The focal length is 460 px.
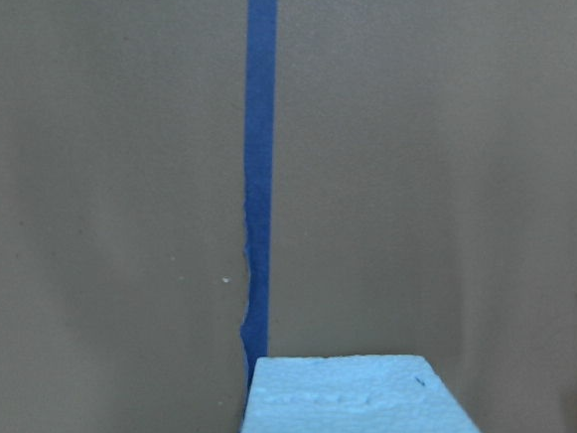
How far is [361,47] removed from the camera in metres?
0.159

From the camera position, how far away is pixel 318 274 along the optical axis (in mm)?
164

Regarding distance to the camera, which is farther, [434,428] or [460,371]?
[460,371]

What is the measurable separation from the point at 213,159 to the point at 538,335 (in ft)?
0.445

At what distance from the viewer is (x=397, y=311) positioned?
16.7 centimetres

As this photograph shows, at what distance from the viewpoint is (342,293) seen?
16.5 cm

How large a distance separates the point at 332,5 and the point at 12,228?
5.29 inches

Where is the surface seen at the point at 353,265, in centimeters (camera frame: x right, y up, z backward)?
(2.3, -1.8, -16.5)

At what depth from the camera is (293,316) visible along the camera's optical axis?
0.165m

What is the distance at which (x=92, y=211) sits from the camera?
6.23 inches

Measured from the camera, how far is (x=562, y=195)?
0.167 meters

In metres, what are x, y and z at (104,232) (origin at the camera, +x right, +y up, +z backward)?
(-0.064, -0.006, -0.159)

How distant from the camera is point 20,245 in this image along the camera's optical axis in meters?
0.158

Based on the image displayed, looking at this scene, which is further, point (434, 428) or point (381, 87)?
point (381, 87)

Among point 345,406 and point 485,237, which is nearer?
point 345,406

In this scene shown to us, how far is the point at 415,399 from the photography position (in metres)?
0.131

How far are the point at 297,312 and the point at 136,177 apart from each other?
7.4cm

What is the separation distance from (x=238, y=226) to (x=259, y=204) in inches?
0.43

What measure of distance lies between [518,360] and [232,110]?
13.9 centimetres

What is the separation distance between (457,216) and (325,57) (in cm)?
7.4

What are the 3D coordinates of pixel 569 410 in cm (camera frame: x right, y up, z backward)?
(10.6, -7.4, -17.4)
